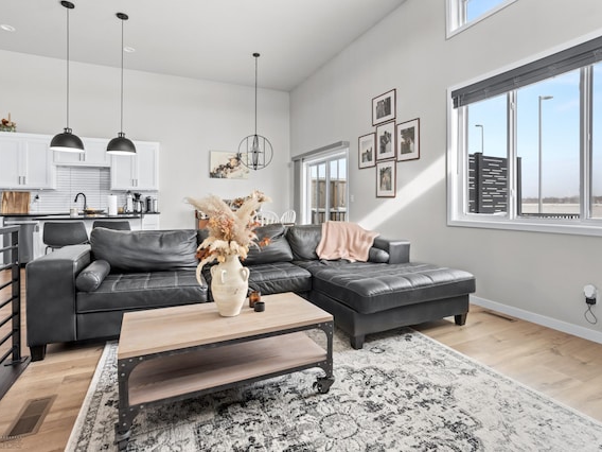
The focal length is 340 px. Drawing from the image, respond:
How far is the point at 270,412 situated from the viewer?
1728mm

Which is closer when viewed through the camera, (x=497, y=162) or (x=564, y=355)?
(x=564, y=355)

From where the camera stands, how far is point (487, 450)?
1477 millimetres

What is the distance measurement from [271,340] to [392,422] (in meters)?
0.81

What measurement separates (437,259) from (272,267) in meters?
2.03

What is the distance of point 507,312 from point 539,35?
2490mm

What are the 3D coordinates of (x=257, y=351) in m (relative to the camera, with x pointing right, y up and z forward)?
(-0.25, -0.71, 1.96)

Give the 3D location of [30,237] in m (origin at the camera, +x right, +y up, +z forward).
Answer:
(-4.17, -0.17, 5.27)

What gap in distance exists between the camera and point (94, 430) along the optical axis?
158 centimetres

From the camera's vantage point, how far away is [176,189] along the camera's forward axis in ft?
22.4

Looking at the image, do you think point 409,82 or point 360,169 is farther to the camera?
point 360,169

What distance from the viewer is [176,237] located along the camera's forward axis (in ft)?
10.8

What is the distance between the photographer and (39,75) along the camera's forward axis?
5.92 m

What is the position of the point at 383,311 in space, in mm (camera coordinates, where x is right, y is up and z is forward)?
(612, -636, 2572)

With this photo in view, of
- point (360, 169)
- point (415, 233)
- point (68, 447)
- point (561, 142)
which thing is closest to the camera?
point (68, 447)

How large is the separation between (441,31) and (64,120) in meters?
6.18

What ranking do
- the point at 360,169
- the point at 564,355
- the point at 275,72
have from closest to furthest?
the point at 564,355 < the point at 360,169 < the point at 275,72

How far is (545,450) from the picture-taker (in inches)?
58.1

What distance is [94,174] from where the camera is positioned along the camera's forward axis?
6250mm

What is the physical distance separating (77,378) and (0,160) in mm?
5165

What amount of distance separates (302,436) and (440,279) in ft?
5.68

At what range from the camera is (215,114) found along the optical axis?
7184mm

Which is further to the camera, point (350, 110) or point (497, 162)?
point (350, 110)
